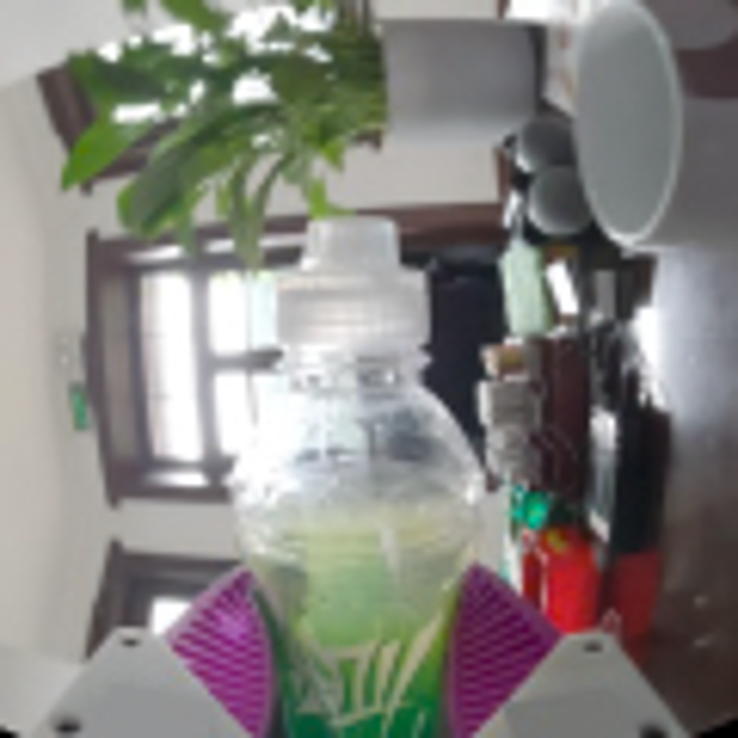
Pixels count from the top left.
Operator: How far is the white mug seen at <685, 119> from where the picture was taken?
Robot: 10.6 centimeters
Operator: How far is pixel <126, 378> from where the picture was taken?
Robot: 370.2 centimeters
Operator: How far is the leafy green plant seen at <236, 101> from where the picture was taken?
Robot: 54.4 centimeters
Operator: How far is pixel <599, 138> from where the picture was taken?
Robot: 17.2 centimeters
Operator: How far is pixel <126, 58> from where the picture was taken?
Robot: 47.0 centimeters
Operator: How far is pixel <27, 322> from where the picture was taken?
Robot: 313.0 centimeters
